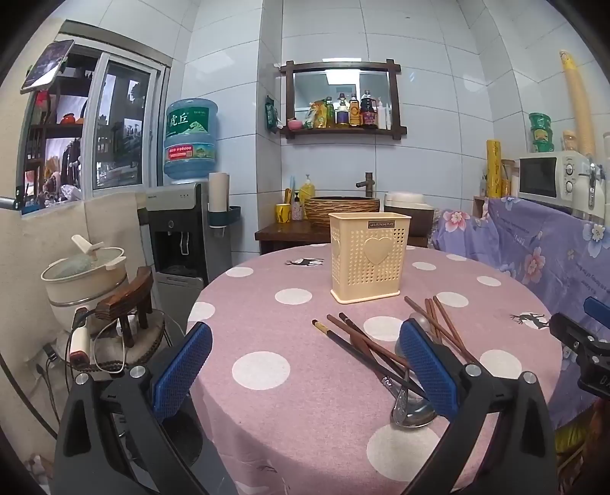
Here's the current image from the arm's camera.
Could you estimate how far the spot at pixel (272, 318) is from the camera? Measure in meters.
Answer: I'd estimate 0.371 m.
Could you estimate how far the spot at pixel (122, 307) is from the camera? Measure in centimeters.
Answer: 36.7 cm from the camera.
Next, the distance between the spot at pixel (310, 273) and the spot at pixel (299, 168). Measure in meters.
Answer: My estimate is 1.031 m.
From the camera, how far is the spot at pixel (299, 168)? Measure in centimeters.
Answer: 140.0 cm from the camera.
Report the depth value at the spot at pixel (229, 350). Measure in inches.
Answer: 11.3 in, roughly.
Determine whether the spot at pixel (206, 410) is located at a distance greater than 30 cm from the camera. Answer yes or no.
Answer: No
